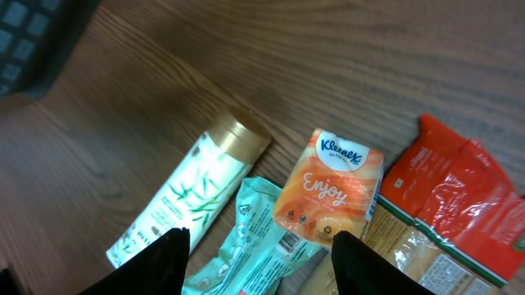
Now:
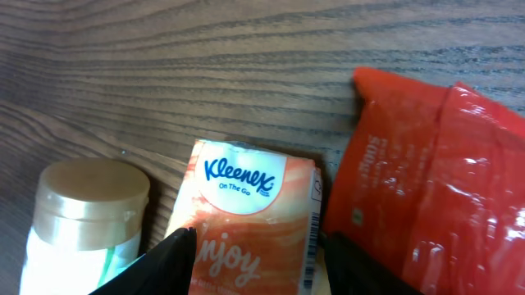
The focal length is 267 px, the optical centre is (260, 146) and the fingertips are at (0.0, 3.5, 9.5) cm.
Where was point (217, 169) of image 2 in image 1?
[329, 145]
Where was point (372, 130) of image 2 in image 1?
[425, 145]
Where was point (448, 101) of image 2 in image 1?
[466, 145]
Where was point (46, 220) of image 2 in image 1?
[222, 132]
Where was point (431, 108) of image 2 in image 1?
[457, 146]
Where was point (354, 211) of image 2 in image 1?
[398, 180]
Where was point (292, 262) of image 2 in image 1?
[364, 200]
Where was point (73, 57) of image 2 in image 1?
[231, 38]
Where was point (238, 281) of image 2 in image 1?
[334, 203]
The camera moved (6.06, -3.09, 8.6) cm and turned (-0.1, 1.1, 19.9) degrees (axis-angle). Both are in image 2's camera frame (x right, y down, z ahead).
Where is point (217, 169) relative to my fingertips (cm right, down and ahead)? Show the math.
Same point in image 1: (329, 145)
Lens distortion: small
Without the rotation = (329, 145) rotated by (0.1, -1.1, -19.9) degrees = (319, 122)
Shift in x = 319 - 217 = 102 px
Pixels from centre = 319 - 260 = 59 px
Depth = (focal length * move right - pixels from centre * move ahead) / shift = (267 * 6.06 - 59 * 8.6) / 102 = (1618.02 - 507.4) / 102 = 1110.62 / 102 = 10.9 cm
Right of the camera = (x - centre x) * depth / focal length = (217 - 260) * 10.9 / 267 = -1.8 cm
Down from the camera = (y - centre y) * depth / focal length = (169 - 146) * 10.9 / 267 = 0.9 cm
From the fingertips = (right, down, depth) - fingertips = (-1.8, 0.9, 10.9) - (0.0, 3.5, 9.5) = (-1.8, -2.6, 1.4) cm
Is that point where the fingertips would close? no
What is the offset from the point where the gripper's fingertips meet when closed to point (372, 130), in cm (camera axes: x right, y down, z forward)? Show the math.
Same point in image 1: (425, 145)
Lens distortion: small
Without the rotation = (425, 145) rotated by (0.1, -1.1, -19.9) degrees = (408, 90)
Shift in y = 90 - 130 = -40 px
Pixels from centre = 90 - 146 = -56 px
Depth = (focal length * move down - pixels from centre * move ahead) / shift = (267 * (-3.09) - (-56) * 8.6) / (-40) = (-825.03 - (-481.6)) / (-40) = -343.43 / (-40) = 8.6 cm
Right of the camera = (x - centre x) * depth / focal length = (372 - 260) * 8.6 / 267 = 3.6 cm
Down from the camera = (y - centre y) * depth / focal length = (130 - 146) * 8.6 / 267 = -0.5 cm
From the fingertips = (right, down, depth) - fingertips = (3.6, -0.5, 8.6) - (0.0, 3.5, 9.5) = (3.6, -4.0, -0.9) cm
Is that point where the fingertips would close? no
